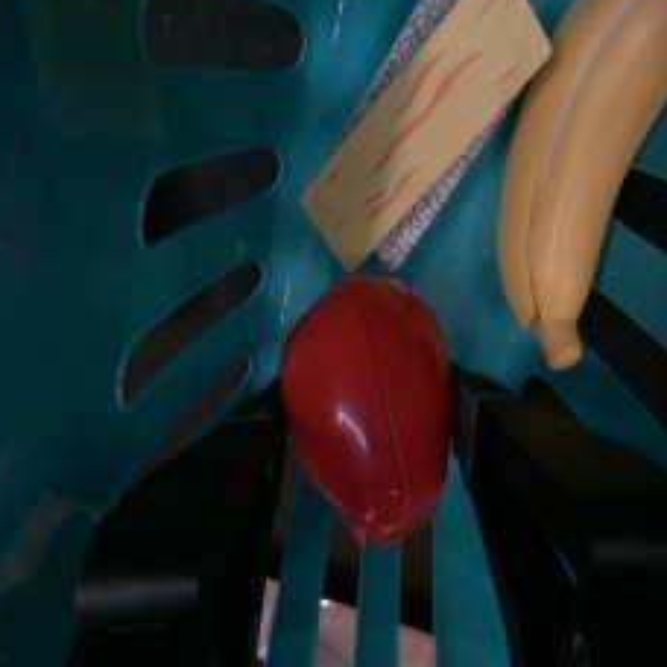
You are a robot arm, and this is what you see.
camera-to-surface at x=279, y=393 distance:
13.0 centimetres
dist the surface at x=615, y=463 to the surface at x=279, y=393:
8.2 centimetres
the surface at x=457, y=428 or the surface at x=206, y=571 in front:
the surface at x=206, y=571
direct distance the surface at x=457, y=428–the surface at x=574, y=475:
4.9 centimetres
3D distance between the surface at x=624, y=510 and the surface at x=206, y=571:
6.8 centimetres
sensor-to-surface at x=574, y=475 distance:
8.1 centimetres
